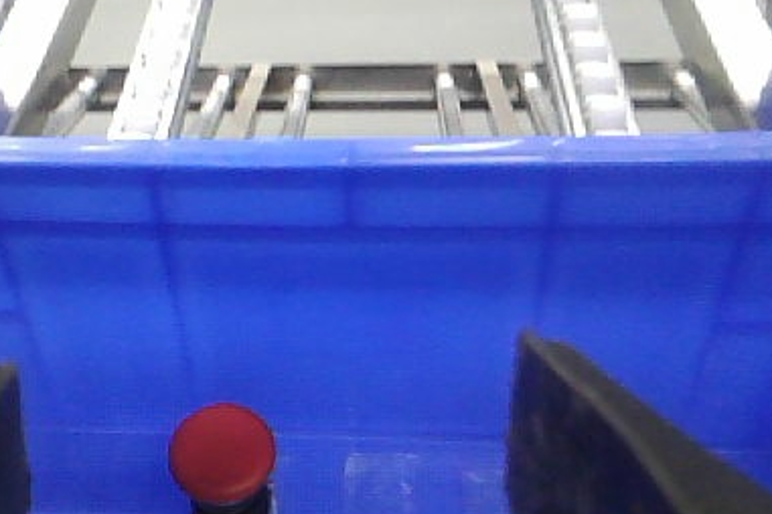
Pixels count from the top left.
How close are the fingertips to the dark red mushroom-shaped button, distance-wise?
a: 5 inches
b: 20 inches
c: 10 inches

c

